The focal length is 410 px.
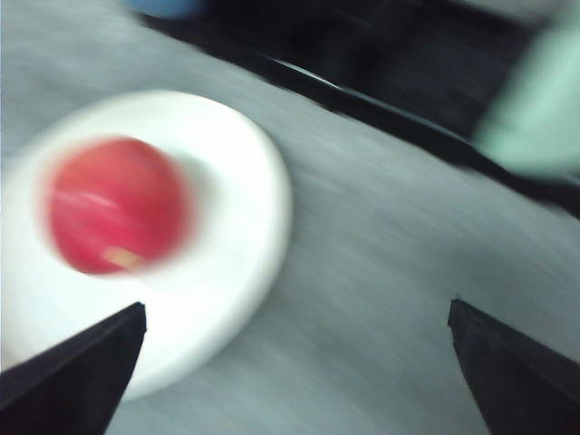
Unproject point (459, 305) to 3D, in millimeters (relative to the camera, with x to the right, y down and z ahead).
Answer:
(46, 25, 117)

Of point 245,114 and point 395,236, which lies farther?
point 245,114

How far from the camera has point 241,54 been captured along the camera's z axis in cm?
30.4

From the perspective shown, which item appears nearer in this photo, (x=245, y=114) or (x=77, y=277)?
(x=77, y=277)

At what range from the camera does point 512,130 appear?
18.4 centimetres

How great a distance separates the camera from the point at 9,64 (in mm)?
371

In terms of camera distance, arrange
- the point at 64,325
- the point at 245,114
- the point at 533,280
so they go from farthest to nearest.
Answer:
the point at 245,114, the point at 64,325, the point at 533,280

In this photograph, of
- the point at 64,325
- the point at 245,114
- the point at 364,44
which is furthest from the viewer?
the point at 245,114

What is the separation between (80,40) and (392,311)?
35.4 cm

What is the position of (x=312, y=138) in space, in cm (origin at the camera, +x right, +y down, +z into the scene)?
(1.0, -5.3, 27.9)

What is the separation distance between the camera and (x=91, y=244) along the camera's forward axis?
0.201 m

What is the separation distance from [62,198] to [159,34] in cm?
21.2

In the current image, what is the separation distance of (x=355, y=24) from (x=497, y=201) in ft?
0.484

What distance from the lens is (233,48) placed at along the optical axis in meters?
0.304

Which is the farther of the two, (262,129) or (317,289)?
(262,129)

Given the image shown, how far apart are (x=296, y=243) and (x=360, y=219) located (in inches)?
1.61

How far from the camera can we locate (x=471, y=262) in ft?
0.737

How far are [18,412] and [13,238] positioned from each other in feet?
0.839

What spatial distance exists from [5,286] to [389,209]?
25.0cm

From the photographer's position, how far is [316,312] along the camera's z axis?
22.8 centimetres

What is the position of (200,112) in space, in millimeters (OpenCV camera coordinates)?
(-67, -71, 283)

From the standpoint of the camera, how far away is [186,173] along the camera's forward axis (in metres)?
0.289

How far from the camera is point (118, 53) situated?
35.1 cm
